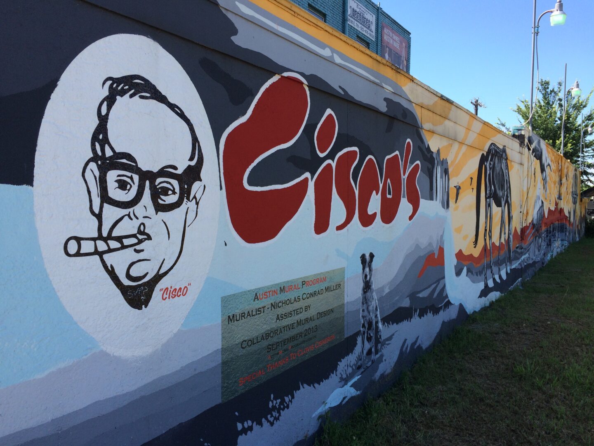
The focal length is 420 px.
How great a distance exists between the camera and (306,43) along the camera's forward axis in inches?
121

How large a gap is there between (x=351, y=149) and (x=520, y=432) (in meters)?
2.80

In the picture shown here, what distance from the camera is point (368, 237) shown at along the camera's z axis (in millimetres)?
3891

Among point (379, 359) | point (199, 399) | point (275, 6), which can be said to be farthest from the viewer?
point (379, 359)

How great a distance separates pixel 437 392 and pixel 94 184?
150 inches

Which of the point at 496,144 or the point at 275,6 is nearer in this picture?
the point at 275,6

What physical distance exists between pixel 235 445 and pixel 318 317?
1.08 meters

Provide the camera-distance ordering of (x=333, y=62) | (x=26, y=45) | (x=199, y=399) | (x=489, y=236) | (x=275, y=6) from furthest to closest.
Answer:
(x=489, y=236) → (x=333, y=62) → (x=275, y=6) → (x=199, y=399) → (x=26, y=45)

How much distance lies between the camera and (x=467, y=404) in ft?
13.1

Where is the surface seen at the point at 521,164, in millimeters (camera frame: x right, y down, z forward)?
(5272, -1370, 9820)

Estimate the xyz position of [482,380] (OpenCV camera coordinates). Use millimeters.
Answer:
(1988, 1696, 4496)

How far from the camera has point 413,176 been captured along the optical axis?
4.73m

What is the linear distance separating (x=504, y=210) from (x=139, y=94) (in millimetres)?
8265

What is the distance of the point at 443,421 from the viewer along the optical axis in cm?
368

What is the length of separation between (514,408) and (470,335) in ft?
6.27

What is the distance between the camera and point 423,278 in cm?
509

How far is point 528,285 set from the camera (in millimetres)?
9797

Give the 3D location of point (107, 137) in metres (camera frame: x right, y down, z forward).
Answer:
(-0.84, -0.38, 1.85)

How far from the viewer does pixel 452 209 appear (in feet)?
19.4

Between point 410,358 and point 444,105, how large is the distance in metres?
3.29

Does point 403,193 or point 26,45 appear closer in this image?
point 26,45

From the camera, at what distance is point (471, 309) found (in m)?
6.87
